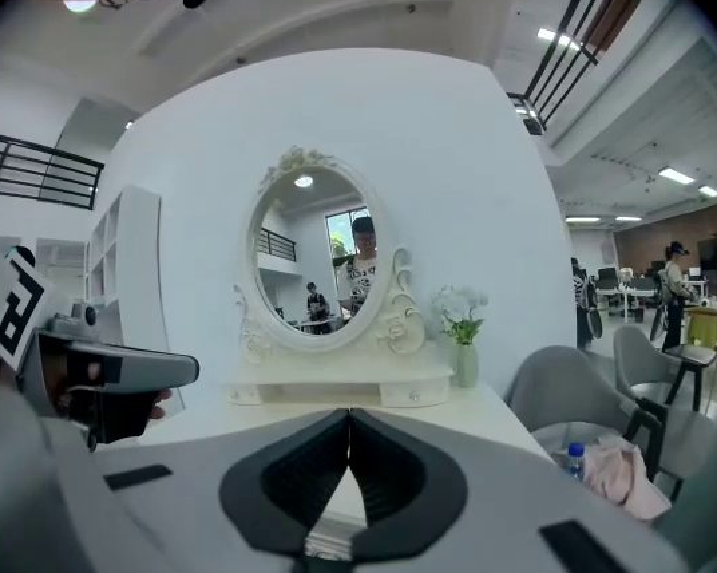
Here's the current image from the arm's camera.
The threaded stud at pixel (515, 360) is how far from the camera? I can't answer that: there isn't a threaded stud in the photo.
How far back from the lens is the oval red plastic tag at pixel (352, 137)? I don't see any oval red plastic tag in this image.
